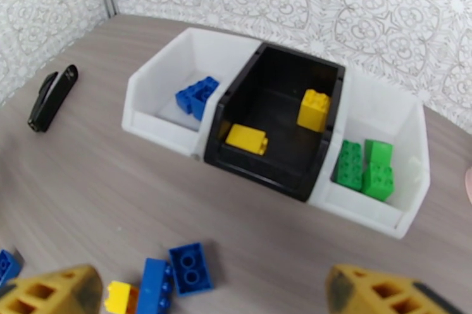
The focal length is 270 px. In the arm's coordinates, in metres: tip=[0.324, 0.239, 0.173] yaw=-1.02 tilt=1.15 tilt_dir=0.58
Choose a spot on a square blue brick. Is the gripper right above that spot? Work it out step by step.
Square blue brick: pixel (191, 275)
Spot straight below the gripper: (233, 311)
Offset right in the picture: about -0.038 m
Offset up in the picture: about 0.036 m
Picture right, in the arm's axes = (cos(yaw), sin(yaw)) = (cos(-1.02), sin(-1.02)) = (0.523, -0.852)
Picture up, in the arm's axes = (-sin(yaw), cos(yaw)) = (0.852, 0.523)
Move = offset right * picture right + offset up * picture up = -0.038 * (0.523, -0.852) + 0.036 * (0.852, 0.523) = (0.011, 0.051) m
Target = tip + move = (0.324, 0.239) + (0.011, 0.051) = (0.335, 0.290) m
Length of the move = sqrt(0.011^2 + 0.051^2) = 0.052 m
Lined up (within 0.02 m)? 0.052 >= 0.02, so no
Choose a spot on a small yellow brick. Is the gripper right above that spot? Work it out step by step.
Small yellow brick: pixel (247, 138)
Spot straight below the gripper: (233, 311)
Offset right in the picture: about 0.023 m
Offset up in the picture: about 0.179 m
Picture right, in the arm's axes = (cos(yaw), sin(yaw)) = (cos(-1.02), sin(-1.02)) = (0.523, -0.852)
Picture up, in the arm's axes = (-sin(yaw), cos(yaw)) = (0.852, 0.523)
Move = offset right * picture right + offset up * picture up = 0.023 * (0.523, -0.852) + 0.179 * (0.852, 0.523) = (0.165, 0.074) m
Target = tip + move = (0.324, 0.239) + (0.165, 0.074) = (0.489, 0.313) m
Length of the move = sqrt(0.165^2 + 0.074^2) = 0.181 m
Lined up (within 0.02 m)? 0.181 >= 0.02, so no
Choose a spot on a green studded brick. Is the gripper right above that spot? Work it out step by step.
Green studded brick: pixel (378, 150)
Spot straight below the gripper: (233, 311)
Offset right in the picture: about 0.189 m
Offset up in the picture: about 0.159 m
Picture right, in the arm's axes = (cos(yaw), sin(yaw)) = (cos(-1.02), sin(-1.02)) = (0.523, -0.852)
Picture up, in the arm's axes = (-sin(yaw), cos(yaw)) = (0.852, 0.523)
Move = offset right * picture right + offset up * picture up = 0.189 * (0.523, -0.852) + 0.159 * (0.852, 0.523) = (0.234, -0.078) m
Target = tip + move = (0.324, 0.239) + (0.234, -0.078) = (0.558, 0.161) m
Length of the move = sqrt(0.234^2 + (-0.078)^2) = 0.247 m
Lined up (within 0.02 m)? 0.247 >= 0.02, so no
